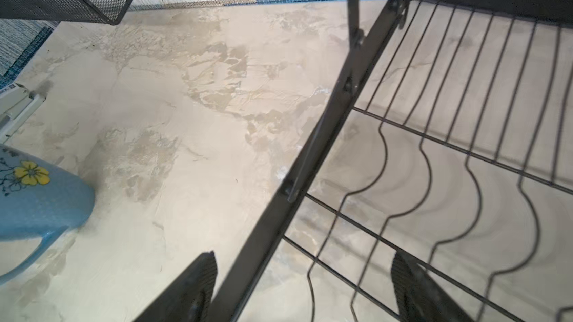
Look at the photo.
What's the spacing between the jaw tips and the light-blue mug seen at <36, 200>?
0.283 m

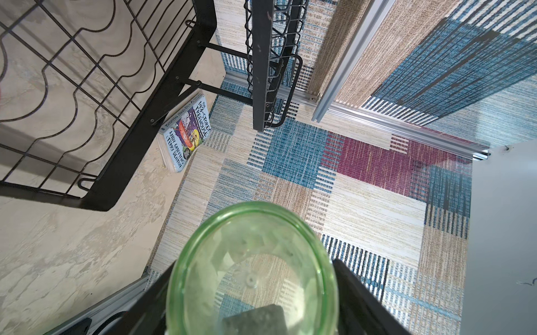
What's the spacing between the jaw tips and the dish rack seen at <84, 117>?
0.324 m

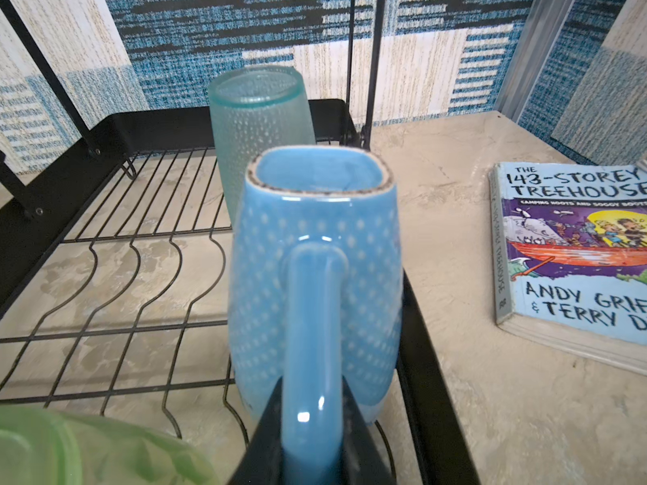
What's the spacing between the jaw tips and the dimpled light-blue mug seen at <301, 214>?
0.059 m

